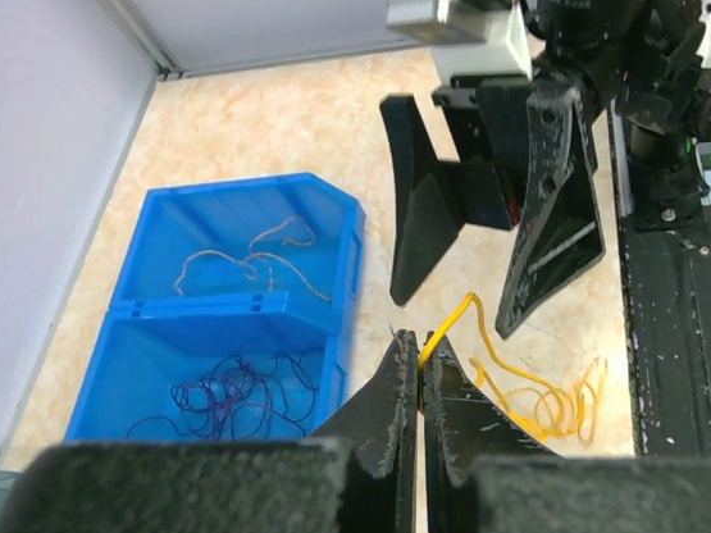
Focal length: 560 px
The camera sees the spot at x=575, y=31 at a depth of 300 mm.
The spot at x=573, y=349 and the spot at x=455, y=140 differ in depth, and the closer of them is the spot at x=455, y=140.
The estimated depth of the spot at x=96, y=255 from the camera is 816 mm.
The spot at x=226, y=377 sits 639 mm from the camera.
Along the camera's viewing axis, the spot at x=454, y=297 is 601 mm out.
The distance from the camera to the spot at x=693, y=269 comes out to 519 mm.
